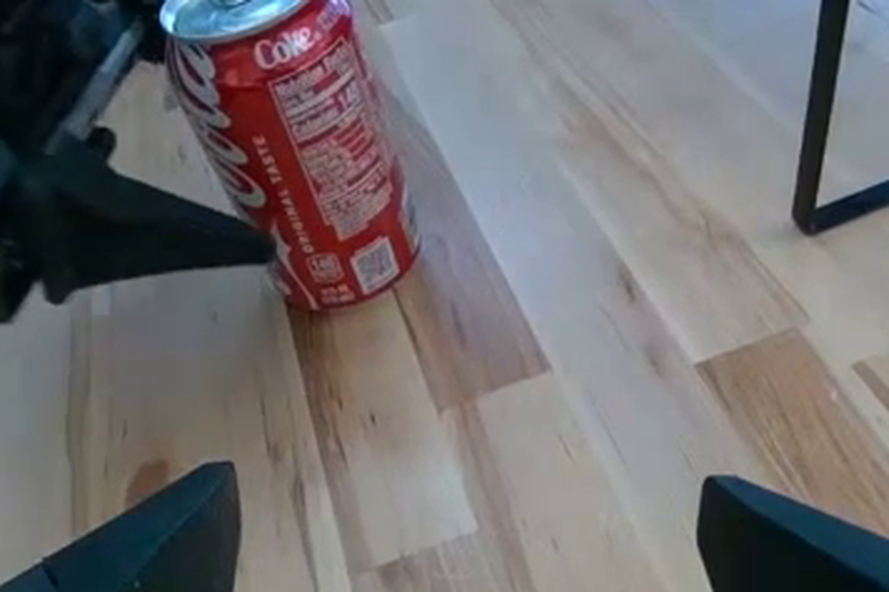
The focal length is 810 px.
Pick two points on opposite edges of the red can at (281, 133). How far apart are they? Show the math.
True span ≈ 6.3 cm
Endpoints: (210, 157), (381, 101)
Span in pixels = √((381 - 210)² + (157 - 101)²) = 180 px
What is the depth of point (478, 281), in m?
0.326
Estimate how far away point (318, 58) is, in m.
0.251
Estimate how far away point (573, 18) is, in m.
0.431
